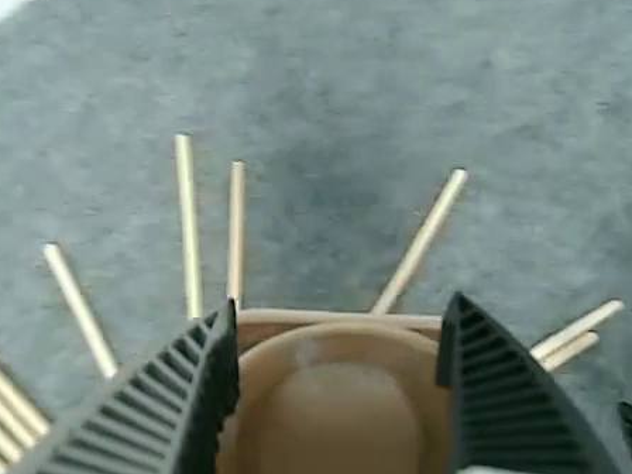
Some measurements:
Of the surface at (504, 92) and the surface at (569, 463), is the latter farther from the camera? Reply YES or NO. NO
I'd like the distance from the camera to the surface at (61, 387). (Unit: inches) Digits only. 11.5
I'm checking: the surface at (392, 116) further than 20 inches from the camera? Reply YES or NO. NO
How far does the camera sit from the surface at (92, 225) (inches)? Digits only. 12.0
